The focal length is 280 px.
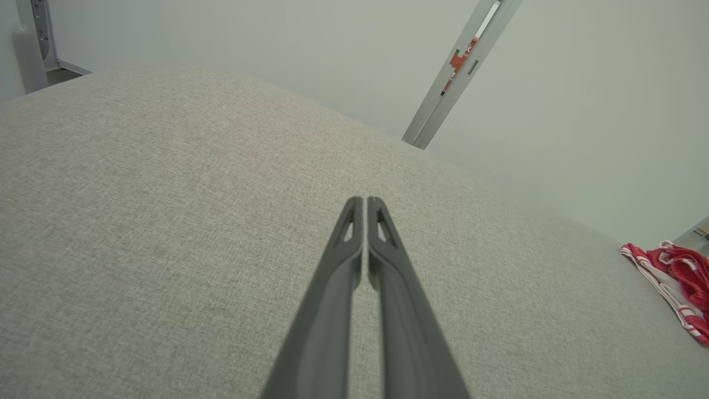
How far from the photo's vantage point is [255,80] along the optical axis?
421mm

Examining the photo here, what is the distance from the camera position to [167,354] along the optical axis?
14.6cm

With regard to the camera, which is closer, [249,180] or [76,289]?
[76,289]

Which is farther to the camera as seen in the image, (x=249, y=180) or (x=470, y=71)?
(x=470, y=71)

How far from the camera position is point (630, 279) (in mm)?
409

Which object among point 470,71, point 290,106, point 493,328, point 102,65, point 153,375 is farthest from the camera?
point 102,65

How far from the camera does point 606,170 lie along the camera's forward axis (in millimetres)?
773

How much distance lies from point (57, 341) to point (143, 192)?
0.338 feet

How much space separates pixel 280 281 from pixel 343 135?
23.5 centimetres

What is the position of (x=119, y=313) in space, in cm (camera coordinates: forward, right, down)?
(14.9, -12.7, 6.2)

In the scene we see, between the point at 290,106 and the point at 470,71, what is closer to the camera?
the point at 290,106

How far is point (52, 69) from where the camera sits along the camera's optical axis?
28.48 inches

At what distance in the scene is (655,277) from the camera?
44.9 centimetres

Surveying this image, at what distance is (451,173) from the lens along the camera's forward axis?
43.3 cm

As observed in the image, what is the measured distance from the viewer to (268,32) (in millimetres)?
651

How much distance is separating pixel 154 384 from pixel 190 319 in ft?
0.11

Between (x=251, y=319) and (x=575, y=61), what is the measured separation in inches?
32.56

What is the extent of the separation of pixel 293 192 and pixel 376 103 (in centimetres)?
54.5

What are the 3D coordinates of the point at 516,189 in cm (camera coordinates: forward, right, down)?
(84.1, 49.2, -3.1)

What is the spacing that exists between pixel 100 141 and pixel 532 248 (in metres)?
0.46

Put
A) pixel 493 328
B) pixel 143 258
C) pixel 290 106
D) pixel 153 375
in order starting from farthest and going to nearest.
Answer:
pixel 290 106 → pixel 493 328 → pixel 143 258 → pixel 153 375

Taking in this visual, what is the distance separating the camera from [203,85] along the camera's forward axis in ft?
1.14

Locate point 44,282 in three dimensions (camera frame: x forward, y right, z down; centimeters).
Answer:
(14.4, -16.7, 4.5)
